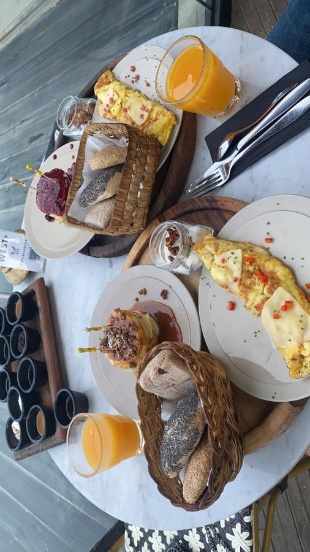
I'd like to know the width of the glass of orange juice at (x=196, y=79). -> About 3.3 inches.
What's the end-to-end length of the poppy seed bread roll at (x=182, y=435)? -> About 4.0 inches.
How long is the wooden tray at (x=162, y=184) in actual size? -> About 10.9 inches.
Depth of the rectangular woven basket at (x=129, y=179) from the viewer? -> About 30.1 inches.
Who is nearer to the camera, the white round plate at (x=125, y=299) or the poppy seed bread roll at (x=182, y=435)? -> The poppy seed bread roll.
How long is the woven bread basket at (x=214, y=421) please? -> About 7.2 inches.
